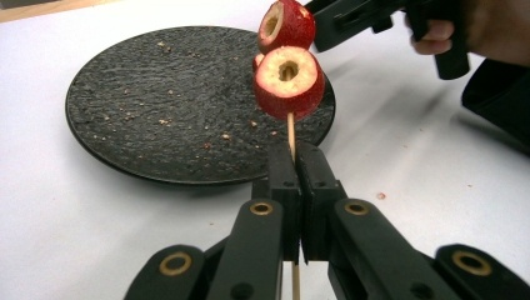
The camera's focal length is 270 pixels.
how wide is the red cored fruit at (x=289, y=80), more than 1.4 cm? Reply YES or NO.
YES
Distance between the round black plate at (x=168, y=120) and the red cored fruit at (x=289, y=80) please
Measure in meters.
Around 0.137 m.
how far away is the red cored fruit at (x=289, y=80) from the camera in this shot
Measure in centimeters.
Its depth is about 9.8 cm.
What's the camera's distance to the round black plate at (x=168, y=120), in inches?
Its depth is about 8.1 in.
